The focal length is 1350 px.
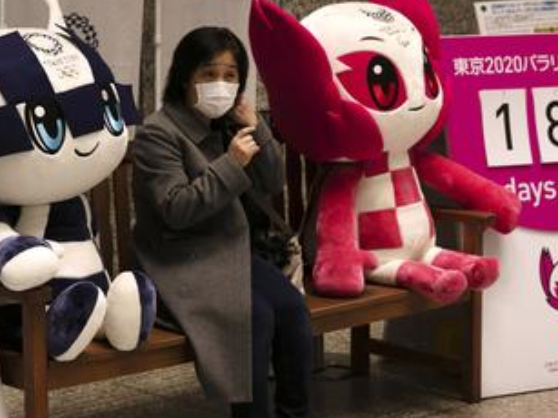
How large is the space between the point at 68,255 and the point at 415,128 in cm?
116

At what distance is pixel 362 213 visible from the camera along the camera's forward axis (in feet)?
12.6

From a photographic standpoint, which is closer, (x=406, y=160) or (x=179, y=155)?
(x=179, y=155)

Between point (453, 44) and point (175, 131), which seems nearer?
point (175, 131)

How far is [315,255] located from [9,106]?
123 cm

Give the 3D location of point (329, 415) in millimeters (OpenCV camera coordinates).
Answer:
(147, 597, 3904)

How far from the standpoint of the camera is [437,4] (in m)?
6.41

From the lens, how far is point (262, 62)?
12.1 ft

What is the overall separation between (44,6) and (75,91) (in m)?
1.73

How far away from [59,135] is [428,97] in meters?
1.22

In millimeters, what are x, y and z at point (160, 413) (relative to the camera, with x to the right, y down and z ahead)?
(-344, 595, 3902)

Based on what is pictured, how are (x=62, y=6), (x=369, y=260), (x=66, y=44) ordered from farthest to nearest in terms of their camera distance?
(x=62, y=6), (x=369, y=260), (x=66, y=44)

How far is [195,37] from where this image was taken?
3.31 meters

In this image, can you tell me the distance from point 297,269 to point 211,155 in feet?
1.35

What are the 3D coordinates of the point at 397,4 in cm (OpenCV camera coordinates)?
(34, -60, 396)

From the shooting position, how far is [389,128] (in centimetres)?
375

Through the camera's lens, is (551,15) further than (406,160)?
Yes

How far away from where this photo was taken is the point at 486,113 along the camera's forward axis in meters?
4.14

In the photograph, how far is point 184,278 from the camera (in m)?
3.28

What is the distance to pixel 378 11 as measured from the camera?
3806 mm

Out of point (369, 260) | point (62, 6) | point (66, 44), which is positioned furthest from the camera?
point (62, 6)

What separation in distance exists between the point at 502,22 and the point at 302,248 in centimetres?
137

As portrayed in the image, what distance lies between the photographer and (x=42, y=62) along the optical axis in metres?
3.01
